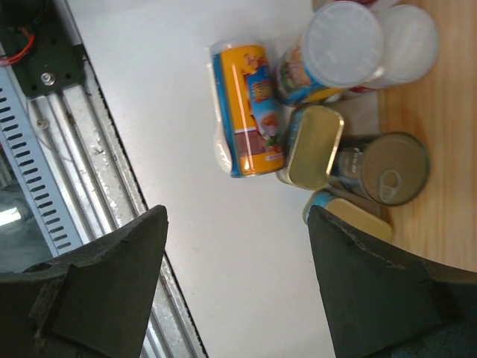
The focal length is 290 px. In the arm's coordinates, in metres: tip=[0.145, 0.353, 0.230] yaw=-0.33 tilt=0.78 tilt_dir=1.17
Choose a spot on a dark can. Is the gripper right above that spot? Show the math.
Dark can: at (383, 168)
Spot straight below the gripper: (223, 171)
Error right in the image ≈ 0.153 m
Error up in the image ≈ 0.012 m
Image right, in the arm's axes = (cos(yaw), sin(yaw)) = (cos(-0.33), sin(-0.33)) = (0.946, -0.324)
Image up, in the arm's axes = (-sin(yaw), cos(yaw)) = (0.324, 0.946)
Move = error right × image right + error up × image up = 0.153 × (0.946, -0.324) + 0.012 × (0.324, 0.946) = (0.149, -0.038) m
Goal = tip + move = (0.145, 0.353) + (0.149, -0.038) = (0.294, 0.315) m
Length of the move = √(0.149² + (-0.038)²) = 0.154 m
Lined up (within 0.02 m)? 0.154 ≥ 0.02, so no
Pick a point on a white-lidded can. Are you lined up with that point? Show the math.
White-lidded can: at (337, 55)
Spot straight below the gripper: (223, 171)
Error right in the image ≈ 0.085 m
Error up in the image ≈ 0.105 m
Image right, in the arm's axes = (cos(yaw), sin(yaw)) = (cos(-0.33), sin(-0.33)) = (0.946, -0.324)
Image up, in the arm's axes = (-sin(yaw), cos(yaw)) = (0.324, 0.946)
Move = error right × image right + error up × image up = 0.085 × (0.946, -0.324) + 0.105 × (0.324, 0.946) = (0.114, 0.072) m
Goal = tip + move = (0.145, 0.353) + (0.114, 0.072) = (0.259, 0.425) m
Length of the move = √(0.114² + 0.072²) = 0.135 m
Lined up (within 0.02 m)? 0.135 ≥ 0.02, so no
